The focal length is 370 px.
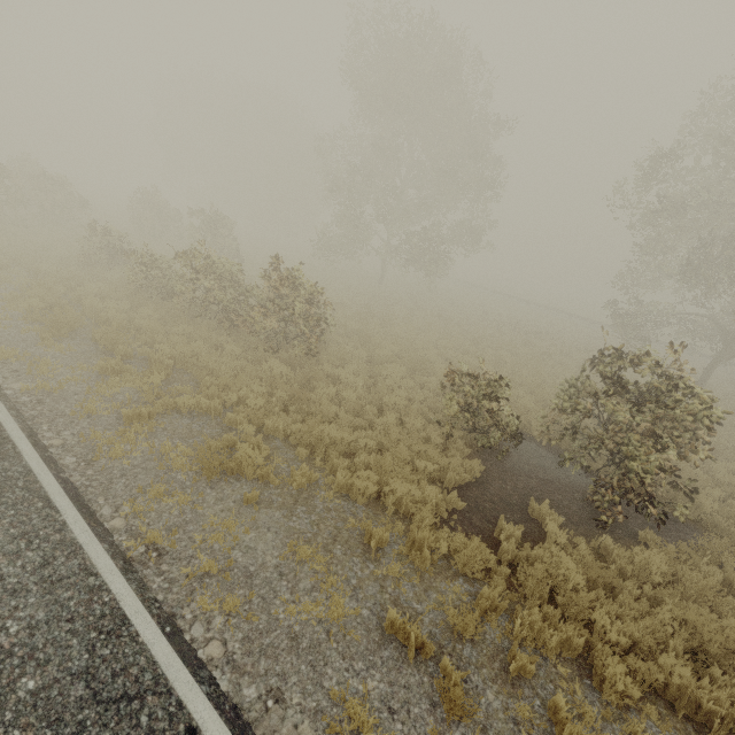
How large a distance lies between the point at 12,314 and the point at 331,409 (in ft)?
32.1

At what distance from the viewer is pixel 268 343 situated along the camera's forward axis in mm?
12531

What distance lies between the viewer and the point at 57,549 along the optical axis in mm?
4477

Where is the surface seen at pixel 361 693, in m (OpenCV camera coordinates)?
(-0.07, 3.52, 3.97)

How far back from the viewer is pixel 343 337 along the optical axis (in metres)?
15.3

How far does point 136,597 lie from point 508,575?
5.35m

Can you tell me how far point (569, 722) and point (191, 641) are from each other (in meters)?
4.07

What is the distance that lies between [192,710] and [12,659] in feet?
5.69

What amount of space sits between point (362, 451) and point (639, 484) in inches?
218

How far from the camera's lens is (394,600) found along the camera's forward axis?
5.05 metres

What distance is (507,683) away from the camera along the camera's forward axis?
439cm

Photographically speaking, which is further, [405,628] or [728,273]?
[728,273]

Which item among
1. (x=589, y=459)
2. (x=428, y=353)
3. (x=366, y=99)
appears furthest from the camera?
(x=366, y=99)

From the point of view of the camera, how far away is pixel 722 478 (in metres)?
10.2

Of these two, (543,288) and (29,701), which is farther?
(543,288)

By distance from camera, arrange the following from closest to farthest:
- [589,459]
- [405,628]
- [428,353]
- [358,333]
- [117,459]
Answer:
1. [405,628]
2. [117,459]
3. [589,459]
4. [428,353]
5. [358,333]

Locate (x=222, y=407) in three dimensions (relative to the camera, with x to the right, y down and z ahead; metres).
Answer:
(-3.17, 0.86, 8.02)

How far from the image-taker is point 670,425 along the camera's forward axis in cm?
739

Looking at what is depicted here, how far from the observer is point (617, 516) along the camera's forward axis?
842 cm

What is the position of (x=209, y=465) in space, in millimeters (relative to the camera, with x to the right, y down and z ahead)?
(-2647, 1646, 6160)

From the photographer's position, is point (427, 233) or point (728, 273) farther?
point (427, 233)
